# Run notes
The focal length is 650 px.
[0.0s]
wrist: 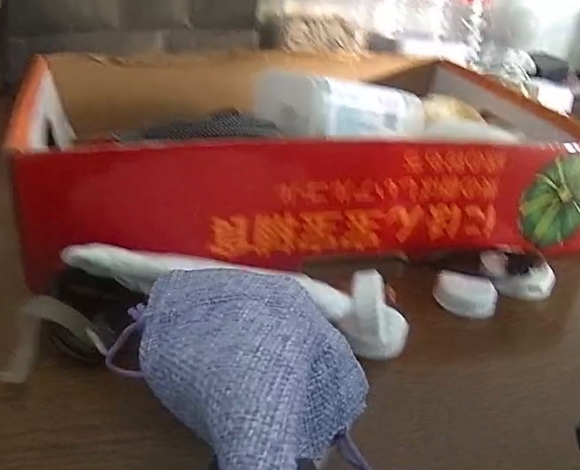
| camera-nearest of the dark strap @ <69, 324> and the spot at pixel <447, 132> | The dark strap @ <69, 324> |
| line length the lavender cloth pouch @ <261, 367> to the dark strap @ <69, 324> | 0.126 meters |
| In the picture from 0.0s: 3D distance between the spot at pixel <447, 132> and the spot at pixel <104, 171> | 0.216 meters |
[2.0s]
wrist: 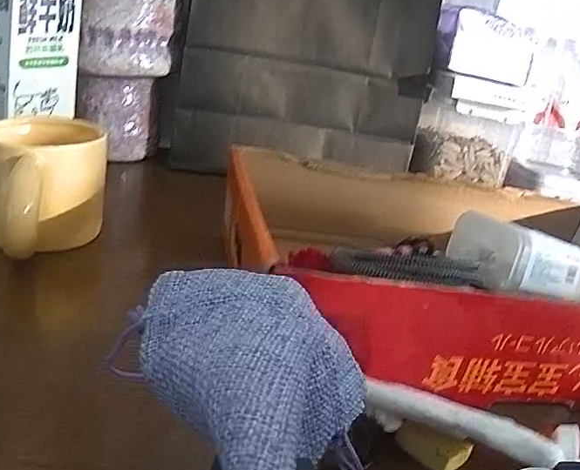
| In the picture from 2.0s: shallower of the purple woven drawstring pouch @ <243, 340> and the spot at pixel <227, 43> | The purple woven drawstring pouch @ <243, 340> |
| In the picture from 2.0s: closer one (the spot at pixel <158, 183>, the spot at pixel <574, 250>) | The spot at pixel <574, 250> |
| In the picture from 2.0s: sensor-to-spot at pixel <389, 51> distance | 0.660 meters |
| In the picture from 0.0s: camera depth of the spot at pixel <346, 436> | 0.224 meters |
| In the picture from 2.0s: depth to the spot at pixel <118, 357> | 0.329 meters |
